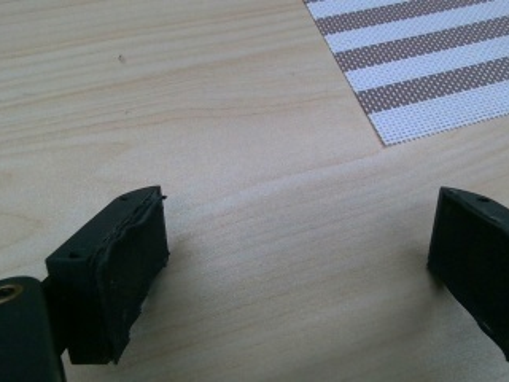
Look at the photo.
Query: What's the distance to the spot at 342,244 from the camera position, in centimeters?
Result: That's 10 centimeters.
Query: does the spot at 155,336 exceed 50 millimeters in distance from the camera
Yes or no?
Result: yes
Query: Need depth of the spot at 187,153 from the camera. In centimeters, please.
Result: I'd say 12 centimeters.
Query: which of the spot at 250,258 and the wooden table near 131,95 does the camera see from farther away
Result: Farther: the wooden table near 131,95
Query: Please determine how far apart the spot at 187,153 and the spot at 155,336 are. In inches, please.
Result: Around 2 inches, point to point.
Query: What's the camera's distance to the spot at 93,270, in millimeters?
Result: It's about 60 millimeters away.
